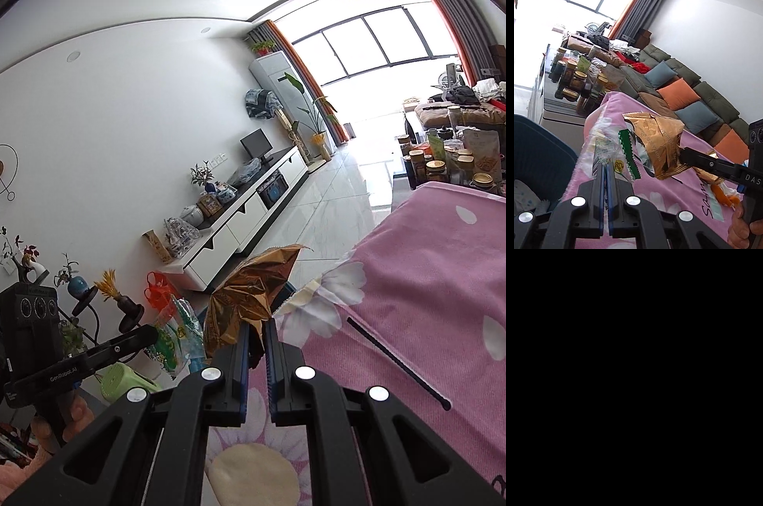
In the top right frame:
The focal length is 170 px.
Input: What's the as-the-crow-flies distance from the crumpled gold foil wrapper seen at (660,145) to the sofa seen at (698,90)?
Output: Roughly 197.4 cm
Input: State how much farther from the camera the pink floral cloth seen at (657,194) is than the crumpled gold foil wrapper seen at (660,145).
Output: Roughly 5.2 cm
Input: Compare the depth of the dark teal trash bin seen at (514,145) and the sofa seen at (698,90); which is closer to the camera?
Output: The dark teal trash bin
